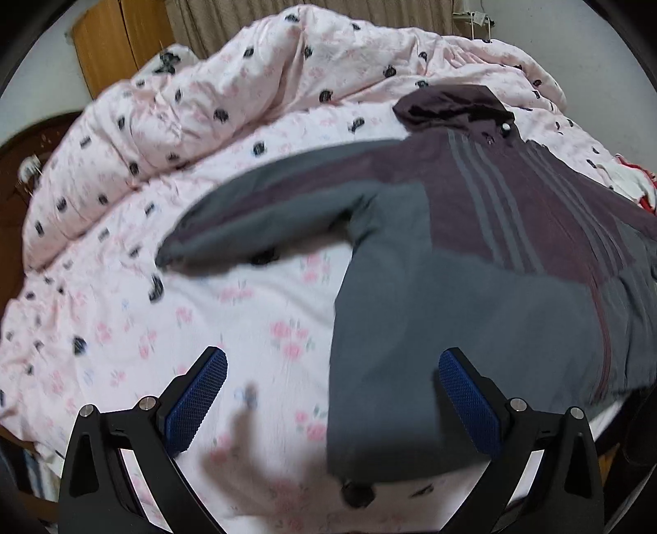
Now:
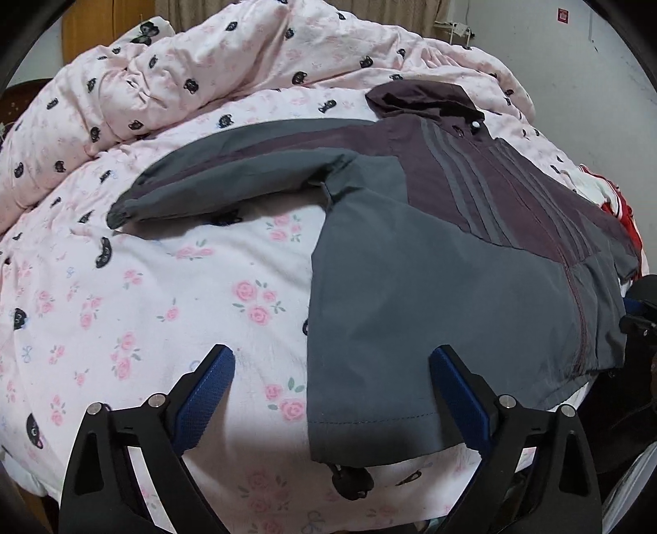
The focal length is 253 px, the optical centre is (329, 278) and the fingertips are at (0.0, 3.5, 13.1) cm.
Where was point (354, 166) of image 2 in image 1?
[377, 202]
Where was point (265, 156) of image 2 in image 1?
[292, 202]
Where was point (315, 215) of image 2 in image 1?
[343, 254]
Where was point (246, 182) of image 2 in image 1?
[277, 228]
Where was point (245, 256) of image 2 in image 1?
[281, 296]
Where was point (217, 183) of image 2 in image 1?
[250, 231]
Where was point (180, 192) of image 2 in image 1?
[219, 239]
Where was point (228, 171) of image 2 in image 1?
[259, 219]
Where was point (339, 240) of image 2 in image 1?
[359, 286]
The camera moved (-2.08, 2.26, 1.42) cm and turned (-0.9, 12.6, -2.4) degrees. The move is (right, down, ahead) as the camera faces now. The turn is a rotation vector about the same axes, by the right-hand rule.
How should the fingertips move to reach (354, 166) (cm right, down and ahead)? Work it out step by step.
Match in image 1: (377, 202)
Lens distortion: too large to triangulate
Depth by eye ≈ 17.1 cm
Right of the camera ≈ 1.8 cm
Down from the camera ≈ -8.1 cm
Offset = (right, down, depth) − fingertips = (1.8, -8.1, 17.1) − (0.0, 3.5, 13.1) = (1.8, -11.6, 4.0) cm
Is that point where the fingertips would close? no
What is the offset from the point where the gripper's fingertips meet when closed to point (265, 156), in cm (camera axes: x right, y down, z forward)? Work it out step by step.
Match in image 1: (292, 202)
Lens distortion: too large to triangulate
Depth by eye ≈ 16.0 cm
Right of the camera ≈ -4.5 cm
Down from the camera ≈ -8.6 cm
Offset = (right, down, depth) − fingertips = (-4.5, -8.6, 16.0) − (0.0, 3.5, 13.1) = (-4.5, -12.1, 2.9) cm
Is that point where the fingertips would close? no
